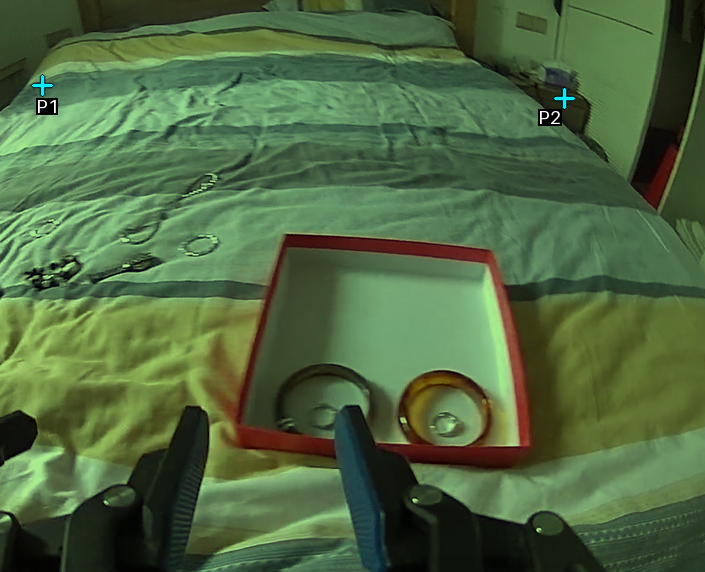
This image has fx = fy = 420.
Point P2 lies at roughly 156.1 centimetres from the camera.
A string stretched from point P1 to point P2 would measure 207.7 centimetres.
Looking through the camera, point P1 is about 106.3 centimetres away.
